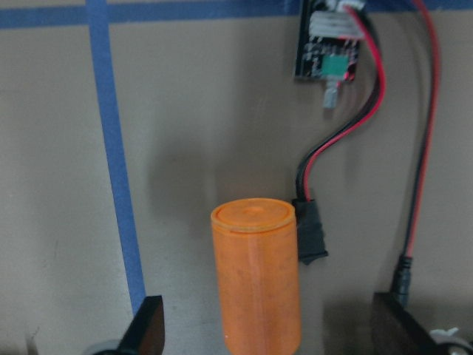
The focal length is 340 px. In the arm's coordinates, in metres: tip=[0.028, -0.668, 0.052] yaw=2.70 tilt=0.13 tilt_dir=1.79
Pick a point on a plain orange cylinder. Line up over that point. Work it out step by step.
Plain orange cylinder: pixel (253, 229)
Going straight down, the gripper lands at: (261, 286)
Error right in the picture ≈ -0.003 m
Error up in the picture ≈ 0.030 m
Picture right, in the arm's axes = (cos(yaw), sin(yaw)) = (cos(2.70), sin(2.70)) = (-0.904, 0.427)
Picture up, in the arm's axes = (-sin(yaw), cos(yaw)) = (-0.427, -0.904)
Move = error right × picture right + error up × picture up = -0.003 × (-0.904, 0.427) + 0.030 × (-0.427, -0.904) = (-0.010, -0.028) m
Target = tip + move = (0.028, -0.668) + (-0.010, -0.028) = (0.018, -0.696) m
Length of the move = √((-0.010)² + (-0.028)²) = 0.030 m
Lined up before moving (within 0.02 m)? 0.030 ≥ 0.02, so no
